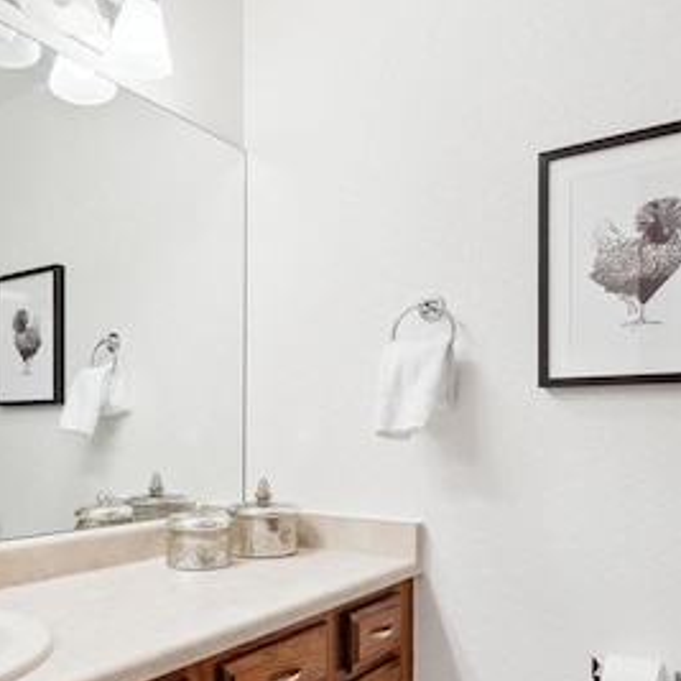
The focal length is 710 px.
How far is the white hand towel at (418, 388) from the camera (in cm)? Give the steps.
Opposite edges: (410, 339), (410, 436)
Physical span: about 22.7 cm
Span in the image = 436 - 339 = 97 px
Distance = focal length * physical span / span in the image = 710 * 22.7 / 97 = 166.2 cm
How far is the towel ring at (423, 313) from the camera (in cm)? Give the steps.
Opposite edges: (391, 325), (457, 324)
Physical span: about 16.4 cm
Span in the image = sqrt((457 - 391)^2 + (325 - 324)^2) = 66 px
Distance = focal length * physical span / span in the image = 710 * 16.4 / 66 = 176.4 cm
